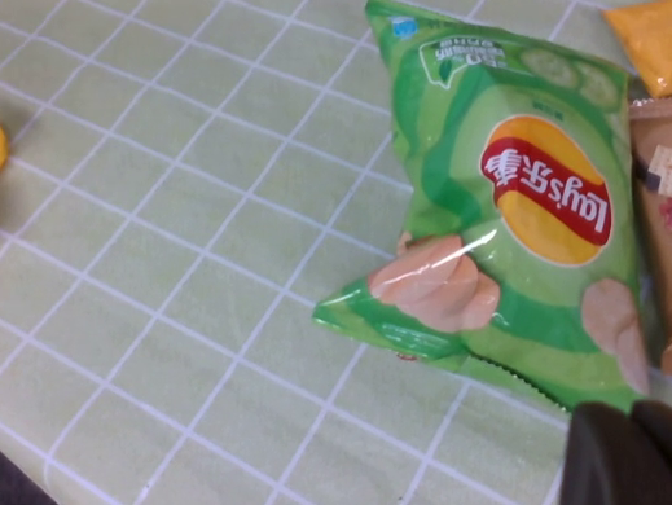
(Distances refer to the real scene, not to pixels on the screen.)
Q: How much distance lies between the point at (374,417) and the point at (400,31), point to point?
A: 172 mm
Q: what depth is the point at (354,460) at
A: 324 mm
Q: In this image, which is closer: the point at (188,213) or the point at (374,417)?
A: the point at (374,417)
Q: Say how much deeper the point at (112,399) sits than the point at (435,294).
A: 53 mm
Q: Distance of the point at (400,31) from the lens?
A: 357 mm
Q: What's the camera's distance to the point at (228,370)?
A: 349 mm
